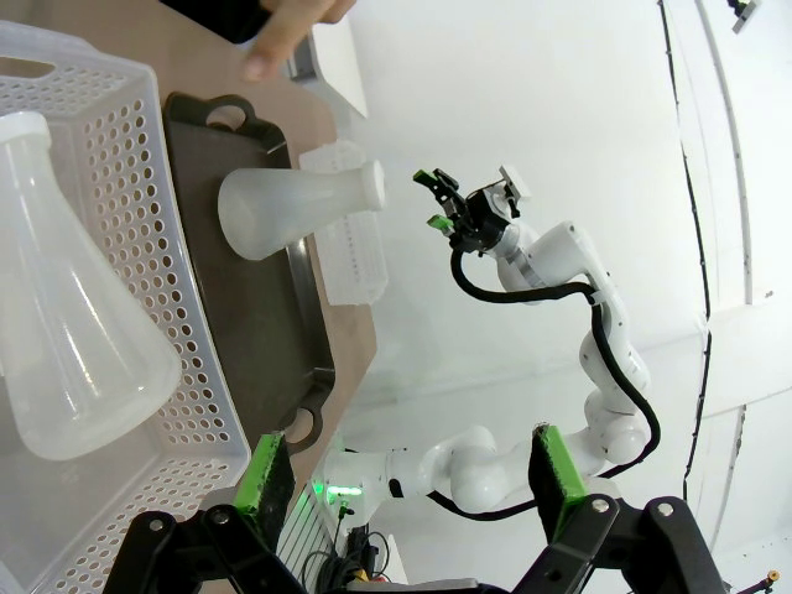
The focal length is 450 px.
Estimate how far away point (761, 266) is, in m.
1.54
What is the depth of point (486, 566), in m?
2.02
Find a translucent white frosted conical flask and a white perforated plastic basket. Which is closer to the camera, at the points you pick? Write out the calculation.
Translucent white frosted conical flask: pixel (267, 207), depth: about 44.0 cm
White perforated plastic basket: pixel (67, 512), depth: about 20.0 cm
Comparison: 20.0 < 44.0
Answer: white perforated plastic basket
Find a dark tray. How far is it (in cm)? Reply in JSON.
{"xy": [262, 309], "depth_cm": 51.5}
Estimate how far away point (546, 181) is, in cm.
155.2
